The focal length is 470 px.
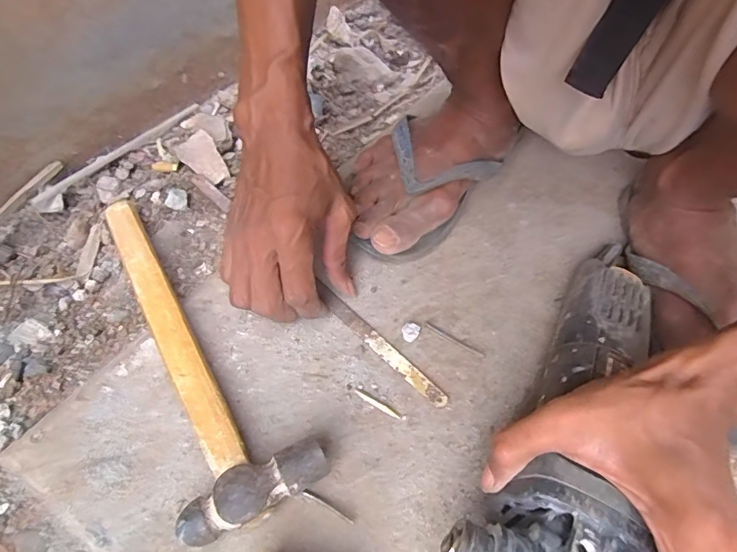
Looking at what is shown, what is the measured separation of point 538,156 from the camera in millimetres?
492

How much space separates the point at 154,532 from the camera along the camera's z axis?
269 mm

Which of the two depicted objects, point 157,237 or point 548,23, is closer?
point 548,23

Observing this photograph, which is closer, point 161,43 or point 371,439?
point 371,439

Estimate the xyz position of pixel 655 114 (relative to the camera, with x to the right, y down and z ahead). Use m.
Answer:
(0.197, -0.111, 0.329)

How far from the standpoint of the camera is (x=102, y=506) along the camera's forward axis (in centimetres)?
27.5

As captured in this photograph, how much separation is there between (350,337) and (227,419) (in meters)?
0.107

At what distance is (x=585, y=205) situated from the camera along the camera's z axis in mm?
461

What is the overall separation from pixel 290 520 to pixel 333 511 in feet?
0.084

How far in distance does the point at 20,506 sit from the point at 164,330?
0.425 ft

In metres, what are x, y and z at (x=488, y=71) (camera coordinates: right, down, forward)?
(0.091, -0.155, 0.361)

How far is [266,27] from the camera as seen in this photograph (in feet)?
1.064

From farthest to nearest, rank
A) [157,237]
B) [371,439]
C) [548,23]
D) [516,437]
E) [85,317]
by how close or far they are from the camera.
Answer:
[157,237] > [85,317] > [371,439] > [548,23] > [516,437]

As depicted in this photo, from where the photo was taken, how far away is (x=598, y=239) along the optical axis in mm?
435

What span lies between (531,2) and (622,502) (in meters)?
0.267

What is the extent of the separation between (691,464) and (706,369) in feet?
0.168

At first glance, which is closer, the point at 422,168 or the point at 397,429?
the point at 397,429

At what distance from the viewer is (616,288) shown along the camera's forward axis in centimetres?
33.6

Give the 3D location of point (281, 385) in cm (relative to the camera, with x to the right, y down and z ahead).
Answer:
(-6.1, 7.7, 33.0)

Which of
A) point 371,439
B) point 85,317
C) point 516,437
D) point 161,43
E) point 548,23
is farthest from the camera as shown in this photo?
point 161,43

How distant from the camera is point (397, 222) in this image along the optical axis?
38.8cm

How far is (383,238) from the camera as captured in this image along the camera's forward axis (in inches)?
15.09

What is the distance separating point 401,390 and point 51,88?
0.371 meters
